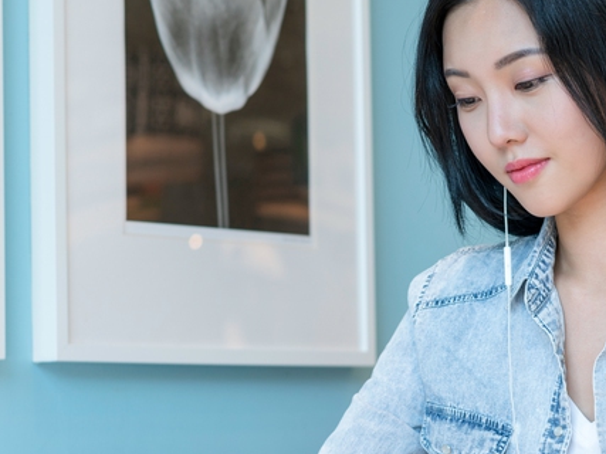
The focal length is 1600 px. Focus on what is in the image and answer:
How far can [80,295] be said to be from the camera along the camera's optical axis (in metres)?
1.72

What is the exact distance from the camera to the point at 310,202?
200 centimetres

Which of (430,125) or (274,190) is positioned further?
(274,190)

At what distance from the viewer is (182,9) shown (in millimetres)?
1863

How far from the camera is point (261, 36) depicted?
6.41 ft

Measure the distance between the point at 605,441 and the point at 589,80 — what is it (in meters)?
0.30

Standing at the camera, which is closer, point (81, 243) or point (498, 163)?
point (498, 163)

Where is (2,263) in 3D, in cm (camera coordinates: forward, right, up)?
(165, -31, -4)

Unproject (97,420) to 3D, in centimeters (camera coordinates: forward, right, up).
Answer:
(176, -23, -21)

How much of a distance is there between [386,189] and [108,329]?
0.55 m

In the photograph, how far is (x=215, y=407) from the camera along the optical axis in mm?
1898

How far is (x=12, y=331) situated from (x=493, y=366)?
0.55m

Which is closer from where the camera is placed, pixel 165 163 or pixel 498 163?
pixel 498 163

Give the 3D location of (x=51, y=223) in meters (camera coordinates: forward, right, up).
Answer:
(1.69, -0.27, 0.00)

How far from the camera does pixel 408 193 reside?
7.21ft

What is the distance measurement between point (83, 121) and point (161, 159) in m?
0.12

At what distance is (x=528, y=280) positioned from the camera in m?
1.42

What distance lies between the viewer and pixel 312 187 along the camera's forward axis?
6.57 ft

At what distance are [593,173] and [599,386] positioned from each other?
0.18 meters

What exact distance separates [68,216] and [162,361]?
0.20 meters

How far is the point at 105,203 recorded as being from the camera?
1755 mm
